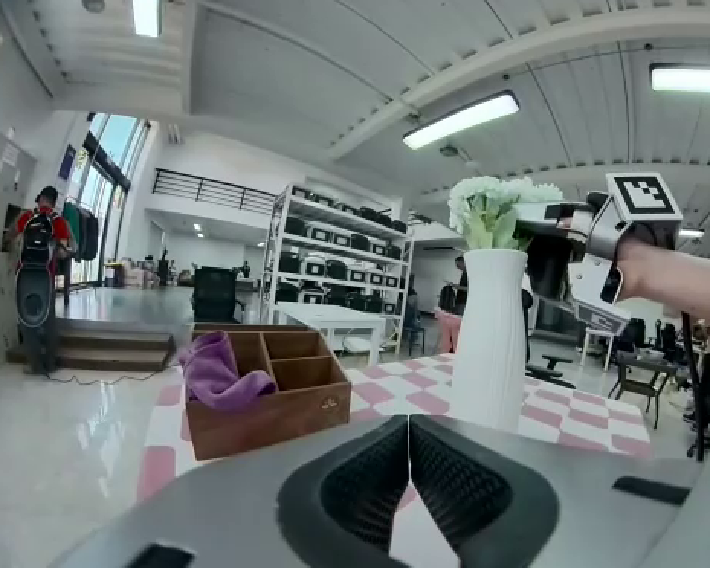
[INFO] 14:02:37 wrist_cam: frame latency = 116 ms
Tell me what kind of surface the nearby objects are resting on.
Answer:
They are on a table covered with a pink and white checked cloth.
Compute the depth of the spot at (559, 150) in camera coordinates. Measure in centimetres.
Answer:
184.1 cm
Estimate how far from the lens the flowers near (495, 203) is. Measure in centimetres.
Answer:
22.5 cm
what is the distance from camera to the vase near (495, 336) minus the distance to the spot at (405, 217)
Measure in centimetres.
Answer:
-381.6 cm
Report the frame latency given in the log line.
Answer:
The logged frame latency is 116 ms.
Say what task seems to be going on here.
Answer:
Someone using a hand-mounted gripper seems to be arranging flowers in a vase.
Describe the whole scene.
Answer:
A table with a checked cloth holds a wooden compartment box with a purple cloth in it and a tall white vase of pale flowers, with a gripper reaching in from the right. Behind it is a large bright room with white shelves full of dark and white items, a few people, and tall windows on the left. Black gripper fingers are visible at the bottom of the view.
